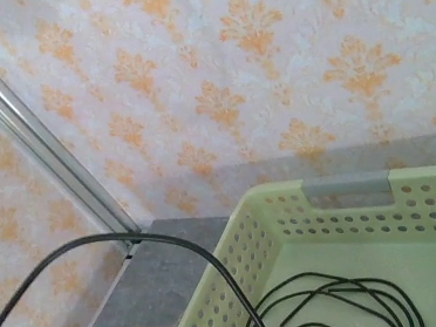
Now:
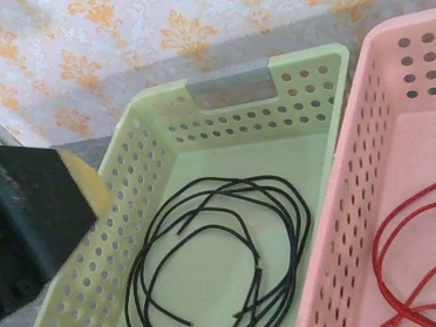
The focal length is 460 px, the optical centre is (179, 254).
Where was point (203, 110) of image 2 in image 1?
[315, 209]
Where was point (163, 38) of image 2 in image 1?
[281, 139]
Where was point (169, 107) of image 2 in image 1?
[281, 203]
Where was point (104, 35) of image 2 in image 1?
[225, 133]
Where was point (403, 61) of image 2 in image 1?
out of view
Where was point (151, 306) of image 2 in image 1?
out of view
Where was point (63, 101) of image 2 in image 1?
[175, 183]
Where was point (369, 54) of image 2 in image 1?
out of view
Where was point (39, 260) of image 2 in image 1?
moved
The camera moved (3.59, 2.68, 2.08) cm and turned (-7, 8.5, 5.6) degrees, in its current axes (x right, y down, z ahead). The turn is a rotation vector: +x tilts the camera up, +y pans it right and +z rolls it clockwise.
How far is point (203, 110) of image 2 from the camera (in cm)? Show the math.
In image 1: (315, 209)
Lens distortion: small
With the camera's turn undone = (315, 209) rotated by (7, -8.5, -5.6) degrees = (238, 144)
Parallax in x = 238 - 203 = 35 px
Pixels from centre = 238 - 179 = 59 px
Depth = (focal length · move right - pixels from centre · move ahead) / parallax = (460 · 3.59 - 59 · 2.08) / 35 = (1651.4 - 122.72) / 35 = 1528.68 / 35 = 43.7 cm
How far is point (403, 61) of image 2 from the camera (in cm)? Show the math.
In image 1: out of view, so can't triangulate
Depth ≈ 33.1 cm
